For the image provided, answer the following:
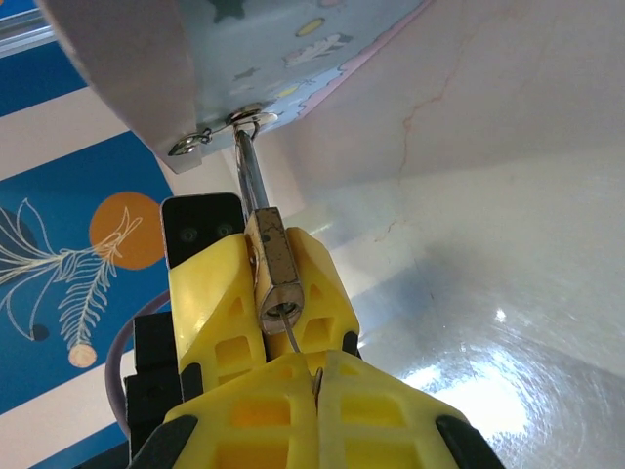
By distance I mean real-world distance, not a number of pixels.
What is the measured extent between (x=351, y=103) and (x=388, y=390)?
0.379ft

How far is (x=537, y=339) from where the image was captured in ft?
0.360

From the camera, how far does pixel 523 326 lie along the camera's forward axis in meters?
0.113

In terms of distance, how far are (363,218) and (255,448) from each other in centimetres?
14.8

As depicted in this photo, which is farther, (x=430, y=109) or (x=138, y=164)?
(x=138, y=164)

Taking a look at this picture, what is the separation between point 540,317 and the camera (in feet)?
0.343

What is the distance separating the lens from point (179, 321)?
0.116 meters

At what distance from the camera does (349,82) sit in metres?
0.147

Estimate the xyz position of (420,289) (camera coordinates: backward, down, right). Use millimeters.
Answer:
(-172, 25, 49)

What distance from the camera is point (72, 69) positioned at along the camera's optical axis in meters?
0.754

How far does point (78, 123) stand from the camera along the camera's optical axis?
0.761m

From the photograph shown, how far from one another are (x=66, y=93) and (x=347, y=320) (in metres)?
0.855

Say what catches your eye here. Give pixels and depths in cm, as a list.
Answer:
- padlock [274, 265]: 10.6 cm
- key [295, 340]: 12.4 cm

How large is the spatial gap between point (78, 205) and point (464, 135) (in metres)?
0.840

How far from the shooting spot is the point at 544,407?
122 millimetres

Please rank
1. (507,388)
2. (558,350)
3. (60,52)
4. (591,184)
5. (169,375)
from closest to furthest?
(591,184) < (558,350) < (507,388) < (169,375) < (60,52)

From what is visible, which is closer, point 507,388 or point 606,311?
point 606,311

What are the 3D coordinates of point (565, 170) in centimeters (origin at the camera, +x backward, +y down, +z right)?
(-7.7, -1.3, 5.2)
